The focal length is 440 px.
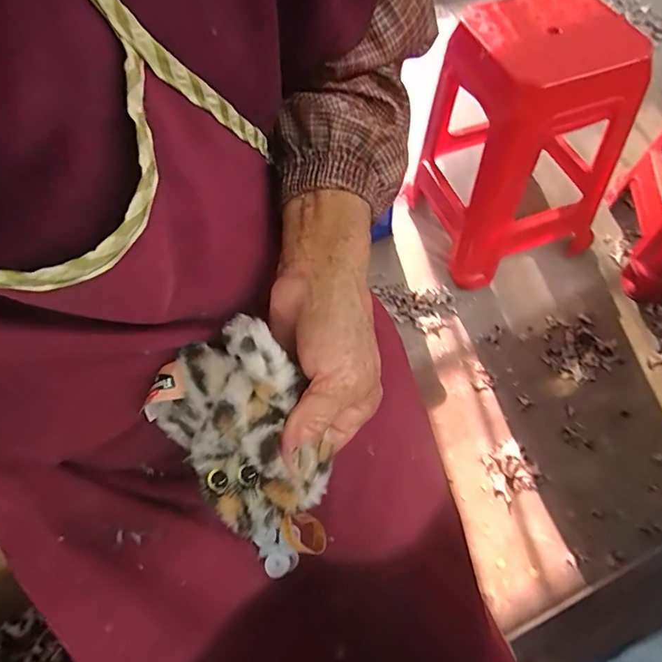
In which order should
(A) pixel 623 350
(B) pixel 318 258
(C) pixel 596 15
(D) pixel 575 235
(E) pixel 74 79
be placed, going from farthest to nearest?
(D) pixel 575 235 → (A) pixel 623 350 → (C) pixel 596 15 → (B) pixel 318 258 → (E) pixel 74 79

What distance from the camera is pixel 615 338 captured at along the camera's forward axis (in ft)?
3.260

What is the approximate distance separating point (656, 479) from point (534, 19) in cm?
93.5

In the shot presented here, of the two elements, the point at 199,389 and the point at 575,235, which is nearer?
the point at 199,389

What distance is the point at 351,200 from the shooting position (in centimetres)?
25.5

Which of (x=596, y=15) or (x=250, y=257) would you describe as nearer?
(x=250, y=257)

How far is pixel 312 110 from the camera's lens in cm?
25.5

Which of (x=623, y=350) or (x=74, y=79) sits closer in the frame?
(x=74, y=79)

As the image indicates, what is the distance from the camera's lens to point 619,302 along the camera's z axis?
105.3 centimetres

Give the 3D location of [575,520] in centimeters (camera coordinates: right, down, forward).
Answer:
(48.7, 37.6, 83.1)

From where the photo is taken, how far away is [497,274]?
1.093 m

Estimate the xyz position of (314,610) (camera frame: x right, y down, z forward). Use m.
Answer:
(-0.011, 0.204, 0.315)

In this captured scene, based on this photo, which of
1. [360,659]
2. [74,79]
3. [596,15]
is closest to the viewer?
[74,79]

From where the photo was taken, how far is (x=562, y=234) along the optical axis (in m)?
0.983

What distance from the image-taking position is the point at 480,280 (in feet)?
3.519

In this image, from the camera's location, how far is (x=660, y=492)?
83.8cm

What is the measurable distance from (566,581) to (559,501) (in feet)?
0.472

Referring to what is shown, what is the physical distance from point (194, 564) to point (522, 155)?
885 millimetres

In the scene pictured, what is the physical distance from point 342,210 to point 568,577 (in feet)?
2.851

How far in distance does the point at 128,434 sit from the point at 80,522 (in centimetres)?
6.5

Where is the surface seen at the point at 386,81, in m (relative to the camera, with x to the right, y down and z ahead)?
(0.037, -0.160, 0.283)

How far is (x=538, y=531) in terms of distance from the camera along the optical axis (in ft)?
2.716

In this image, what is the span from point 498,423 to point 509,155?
1.831ft
